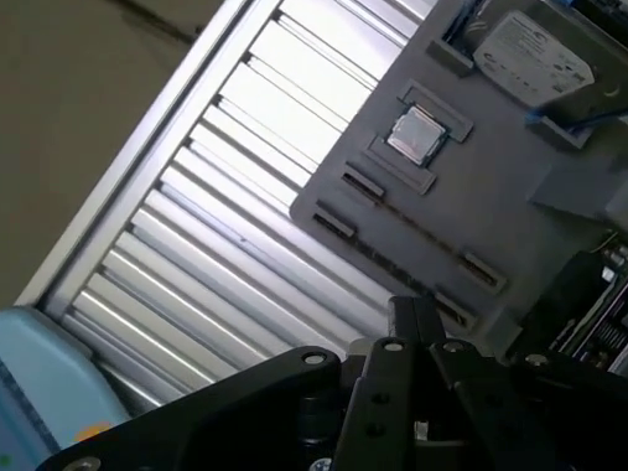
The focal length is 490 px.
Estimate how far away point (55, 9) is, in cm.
110.4
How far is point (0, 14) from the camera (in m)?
1.102
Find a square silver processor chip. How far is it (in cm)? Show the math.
Position in the image: (416, 136)
Edges: (397, 120), (435, 149)
Size in pixels = √((435 − 397)² + (149 − 120)²) = 48 px
Actual size ≈ 3.5 cm
Distance from the camera = focal length × actual size ÷ size in pixels = 490 × 3.5 ÷ 48 = 35.7 cm
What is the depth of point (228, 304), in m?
0.378
